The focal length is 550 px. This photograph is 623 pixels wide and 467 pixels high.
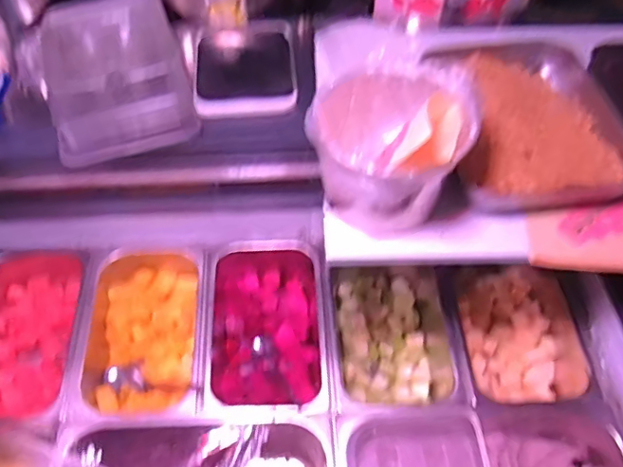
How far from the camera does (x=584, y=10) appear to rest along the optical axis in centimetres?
158.6

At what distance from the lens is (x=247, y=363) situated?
0.776 metres

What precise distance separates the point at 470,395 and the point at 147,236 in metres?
0.508

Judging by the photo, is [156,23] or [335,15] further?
[335,15]

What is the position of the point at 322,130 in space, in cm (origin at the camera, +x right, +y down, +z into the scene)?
(1.0, -9.7, 53.9)

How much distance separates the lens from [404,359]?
0.779m

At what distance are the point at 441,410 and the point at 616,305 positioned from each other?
0.251 meters

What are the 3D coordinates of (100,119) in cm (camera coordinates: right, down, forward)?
(-26.3, -14.1, 68.4)

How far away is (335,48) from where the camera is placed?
31.15 inches

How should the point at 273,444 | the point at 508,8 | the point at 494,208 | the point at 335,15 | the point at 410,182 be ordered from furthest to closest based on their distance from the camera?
1. the point at 335,15
2. the point at 508,8
3. the point at 273,444
4. the point at 494,208
5. the point at 410,182

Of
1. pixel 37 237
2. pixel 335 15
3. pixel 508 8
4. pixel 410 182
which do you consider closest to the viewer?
pixel 410 182

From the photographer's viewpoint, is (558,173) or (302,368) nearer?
(558,173)

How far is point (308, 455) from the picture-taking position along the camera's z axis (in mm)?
680

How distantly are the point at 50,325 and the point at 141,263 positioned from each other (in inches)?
6.27

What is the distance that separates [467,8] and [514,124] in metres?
0.276

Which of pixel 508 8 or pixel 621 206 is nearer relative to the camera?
pixel 621 206

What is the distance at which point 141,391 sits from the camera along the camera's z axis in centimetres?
71.7

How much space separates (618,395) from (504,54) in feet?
1.487

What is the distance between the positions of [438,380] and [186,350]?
34.6 centimetres

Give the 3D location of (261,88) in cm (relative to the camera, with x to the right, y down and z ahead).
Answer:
(-6.6, -18.5, 72.6)

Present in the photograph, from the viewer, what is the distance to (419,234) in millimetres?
614

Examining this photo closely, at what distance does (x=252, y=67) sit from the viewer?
29.40 inches

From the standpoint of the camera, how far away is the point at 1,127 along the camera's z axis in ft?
2.428
